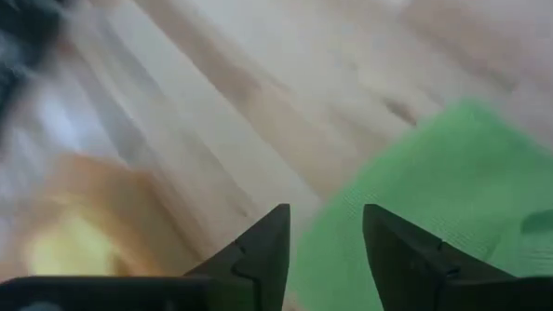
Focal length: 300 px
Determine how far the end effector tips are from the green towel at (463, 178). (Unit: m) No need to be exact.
0.11 m
